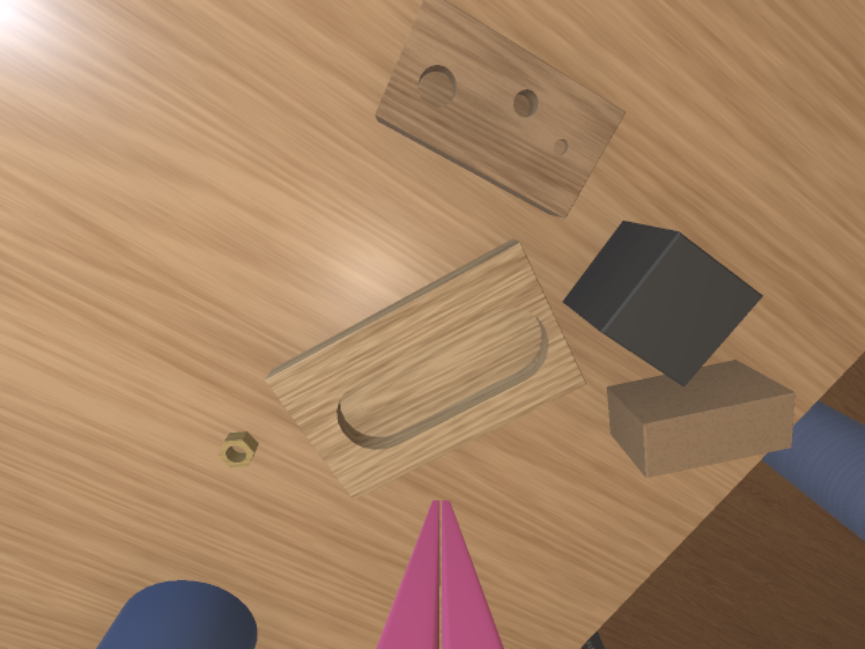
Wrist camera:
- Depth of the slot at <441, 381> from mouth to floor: 1.2 centimeters
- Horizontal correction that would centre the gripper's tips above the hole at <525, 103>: 12.9 centimeters
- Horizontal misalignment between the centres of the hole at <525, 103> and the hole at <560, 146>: 2.2 centimeters
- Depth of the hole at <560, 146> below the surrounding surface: 0.3 centimeters
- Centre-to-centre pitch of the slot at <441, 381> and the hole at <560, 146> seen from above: 11.7 centimeters
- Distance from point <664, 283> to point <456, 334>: 9.6 centimeters
